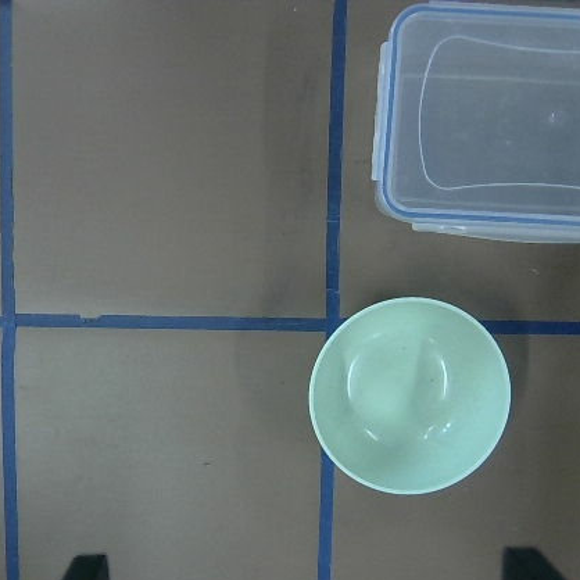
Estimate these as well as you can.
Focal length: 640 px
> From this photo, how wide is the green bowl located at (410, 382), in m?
0.132 m
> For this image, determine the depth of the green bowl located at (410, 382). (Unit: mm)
476 mm
